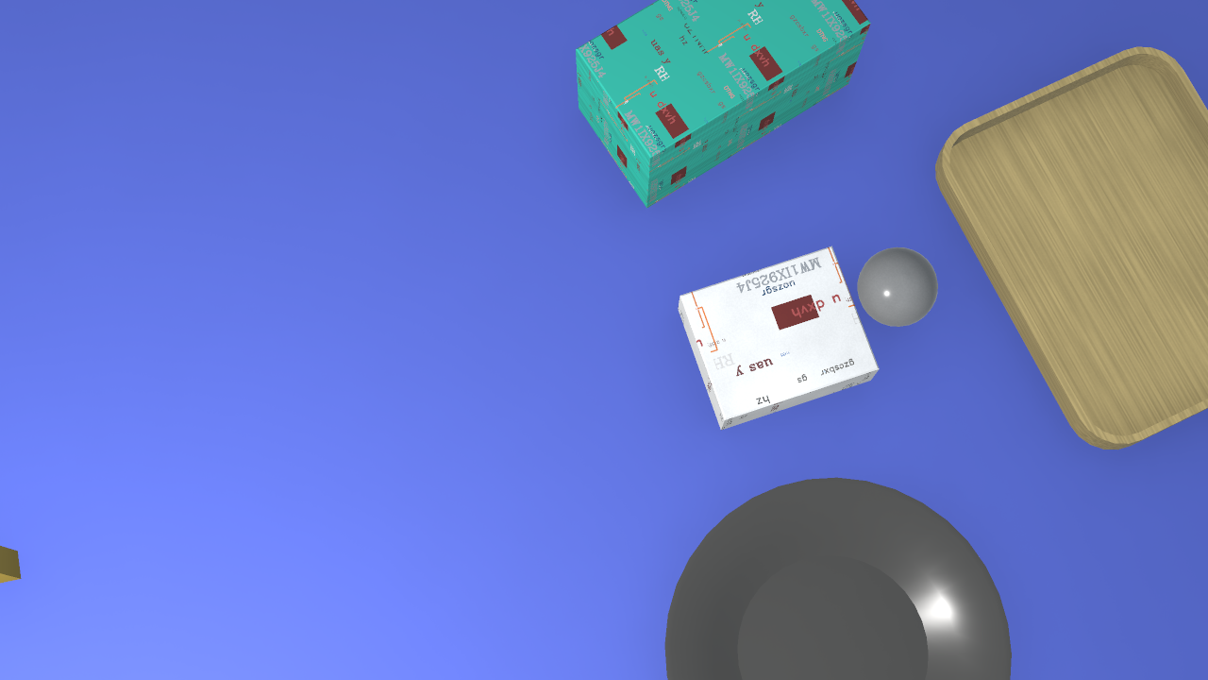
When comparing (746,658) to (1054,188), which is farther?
(1054,188)

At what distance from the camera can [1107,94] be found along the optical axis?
85.4cm

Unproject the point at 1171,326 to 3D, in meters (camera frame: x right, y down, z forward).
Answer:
(0.289, -0.007, 0.825)

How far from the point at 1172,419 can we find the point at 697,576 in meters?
0.247

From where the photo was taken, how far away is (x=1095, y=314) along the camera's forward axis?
0.826m

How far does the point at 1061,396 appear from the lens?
81.0 cm

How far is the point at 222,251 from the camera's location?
2.753 feet

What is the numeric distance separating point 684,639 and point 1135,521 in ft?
0.767

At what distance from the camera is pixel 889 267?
0.796 m

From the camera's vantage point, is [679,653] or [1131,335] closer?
[679,653]

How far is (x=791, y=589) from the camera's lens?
0.793 m

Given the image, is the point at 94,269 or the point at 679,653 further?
the point at 94,269

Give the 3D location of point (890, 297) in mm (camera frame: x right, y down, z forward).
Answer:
(141, -21, 795)

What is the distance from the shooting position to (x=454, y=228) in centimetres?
84.2

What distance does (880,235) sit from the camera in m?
0.840

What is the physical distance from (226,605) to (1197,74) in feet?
1.882

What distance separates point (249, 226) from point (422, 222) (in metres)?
0.090
